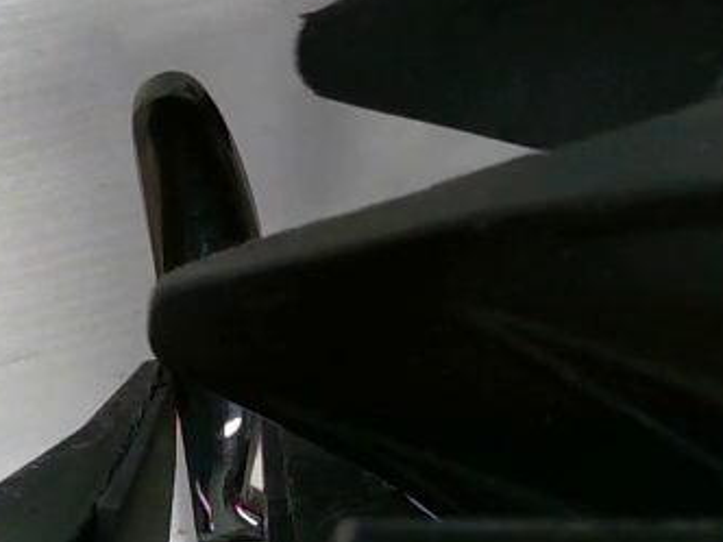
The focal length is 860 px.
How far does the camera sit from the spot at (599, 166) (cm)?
6.7 cm
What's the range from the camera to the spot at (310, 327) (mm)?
81 mm
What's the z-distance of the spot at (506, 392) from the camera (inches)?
3.1 in
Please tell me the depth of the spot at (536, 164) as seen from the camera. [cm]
7.2 cm
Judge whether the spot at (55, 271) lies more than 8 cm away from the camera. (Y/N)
Y
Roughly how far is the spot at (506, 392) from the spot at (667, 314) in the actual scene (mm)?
16 mm
